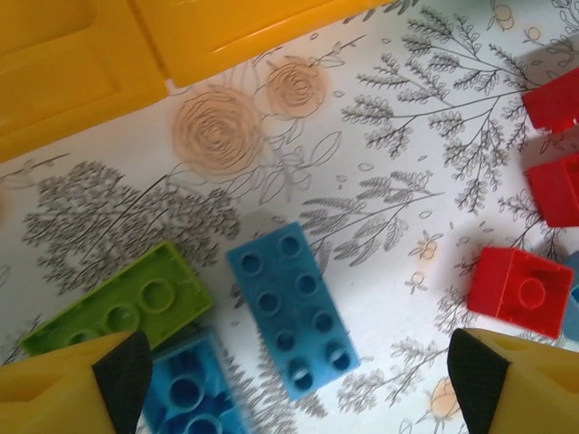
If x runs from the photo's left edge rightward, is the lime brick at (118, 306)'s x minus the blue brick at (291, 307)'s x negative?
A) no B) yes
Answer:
B
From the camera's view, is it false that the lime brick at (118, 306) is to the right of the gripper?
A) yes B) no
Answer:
A
